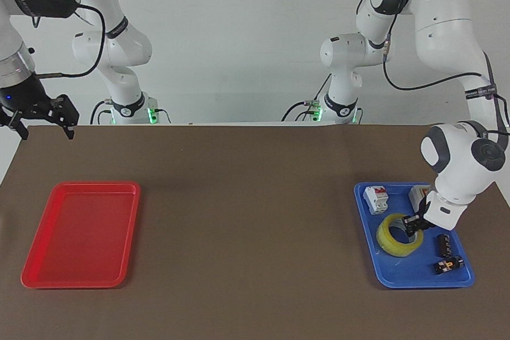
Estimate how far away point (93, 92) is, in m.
1.85
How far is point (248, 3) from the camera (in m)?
1.50
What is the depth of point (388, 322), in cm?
85.0
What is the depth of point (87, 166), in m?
1.12
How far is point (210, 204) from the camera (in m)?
1.05
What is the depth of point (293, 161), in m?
1.16
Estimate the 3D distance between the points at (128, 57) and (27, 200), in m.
0.54
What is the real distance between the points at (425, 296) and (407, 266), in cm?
8.8
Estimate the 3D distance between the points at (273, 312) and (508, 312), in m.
0.60
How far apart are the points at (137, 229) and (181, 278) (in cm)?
19.9
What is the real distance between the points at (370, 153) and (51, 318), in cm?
106.8
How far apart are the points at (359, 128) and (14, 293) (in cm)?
118.4
